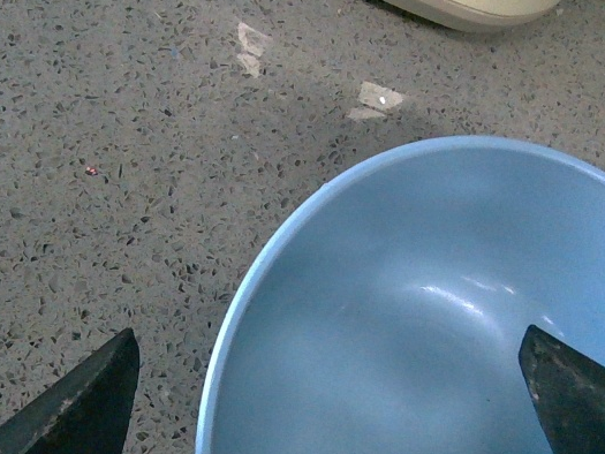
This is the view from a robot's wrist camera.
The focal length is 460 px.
camera to the spot at pixel (95, 21) distance pls
155 millimetres.
Please tell me the depth of the spot at pixel (278, 403) as seen from the camera.
124 millimetres.
Which is farther from the spot the photo was taken from, the spot at pixel (560, 38) or the spot at pixel (158, 300)?
The spot at pixel (560, 38).
